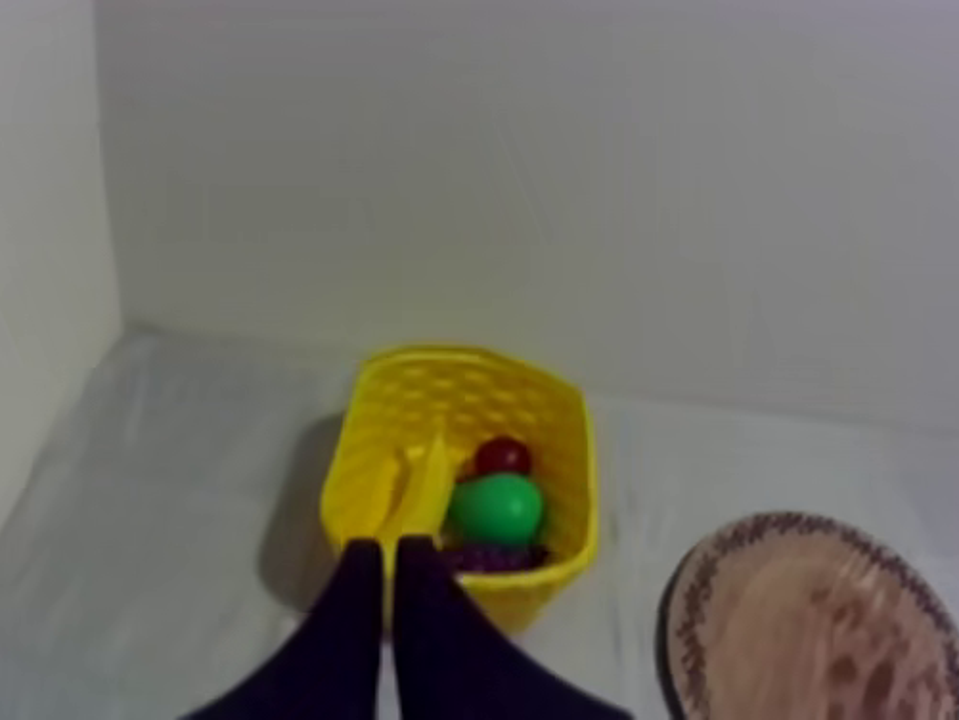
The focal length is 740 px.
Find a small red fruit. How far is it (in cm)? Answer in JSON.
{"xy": [502, 458], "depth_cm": 63.2}
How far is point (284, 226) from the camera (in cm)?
72.1
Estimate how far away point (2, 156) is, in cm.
51.8
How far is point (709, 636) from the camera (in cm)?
52.9
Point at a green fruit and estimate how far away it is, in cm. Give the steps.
Pixel: (494, 510)
Endpoints: (450, 509), (542, 509)
Size in pixels = 542 - 450 = 92 px
True size: about 7.6 cm
Distance = focal length * true size / size in pixels = 740 * 7.6 / 92 = 61.1 cm
